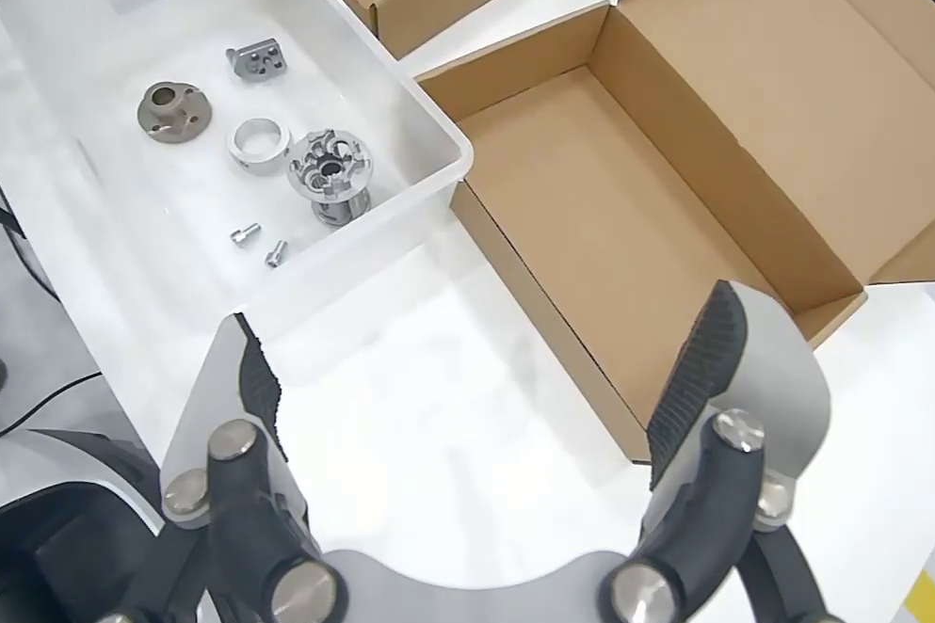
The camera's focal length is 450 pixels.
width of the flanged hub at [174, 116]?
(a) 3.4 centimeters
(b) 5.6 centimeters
(b)
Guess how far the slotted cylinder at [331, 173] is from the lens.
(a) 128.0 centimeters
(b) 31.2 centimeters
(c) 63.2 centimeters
(b)
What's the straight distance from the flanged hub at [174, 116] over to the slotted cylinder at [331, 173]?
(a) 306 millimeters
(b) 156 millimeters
(b)
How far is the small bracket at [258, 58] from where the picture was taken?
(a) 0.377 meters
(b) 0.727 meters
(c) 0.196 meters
(a)
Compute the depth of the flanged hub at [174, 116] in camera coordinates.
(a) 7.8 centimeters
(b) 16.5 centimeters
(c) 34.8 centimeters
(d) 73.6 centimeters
(c)
